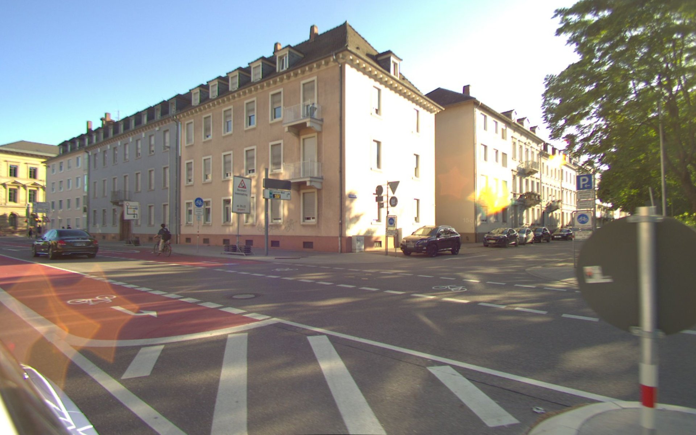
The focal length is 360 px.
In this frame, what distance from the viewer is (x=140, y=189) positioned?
36.8 meters

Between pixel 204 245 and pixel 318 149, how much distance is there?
1386 centimetres

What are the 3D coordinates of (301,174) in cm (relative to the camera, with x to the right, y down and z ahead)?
(-262, -259, 2280)

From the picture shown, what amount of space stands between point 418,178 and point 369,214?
7.48m

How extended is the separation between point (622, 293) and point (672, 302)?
3.62 feet

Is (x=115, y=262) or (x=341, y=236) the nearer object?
(x=115, y=262)

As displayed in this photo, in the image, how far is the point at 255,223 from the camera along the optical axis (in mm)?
25559

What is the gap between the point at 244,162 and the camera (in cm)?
2648

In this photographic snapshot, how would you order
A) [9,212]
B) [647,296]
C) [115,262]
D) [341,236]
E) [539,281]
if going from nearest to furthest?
[647,296] < [539,281] < [115,262] < [341,236] < [9,212]

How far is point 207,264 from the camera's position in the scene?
49.1ft

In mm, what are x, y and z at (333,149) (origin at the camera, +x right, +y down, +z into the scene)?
(-550, -3786, 21260)

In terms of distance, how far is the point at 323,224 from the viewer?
2161cm

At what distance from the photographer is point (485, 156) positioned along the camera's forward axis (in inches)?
1432

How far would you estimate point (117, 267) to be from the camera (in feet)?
43.7

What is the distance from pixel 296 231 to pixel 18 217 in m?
78.6

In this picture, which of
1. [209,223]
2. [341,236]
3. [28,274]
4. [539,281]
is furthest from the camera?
[209,223]

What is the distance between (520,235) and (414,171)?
12155 millimetres

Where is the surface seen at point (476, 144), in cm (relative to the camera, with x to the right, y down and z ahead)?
(1261, -657, 3416)

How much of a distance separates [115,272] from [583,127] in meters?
23.0

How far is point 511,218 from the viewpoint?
41078mm

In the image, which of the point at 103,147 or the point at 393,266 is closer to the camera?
the point at 393,266

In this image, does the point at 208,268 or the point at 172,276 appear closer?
the point at 172,276

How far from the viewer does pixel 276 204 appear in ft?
80.1
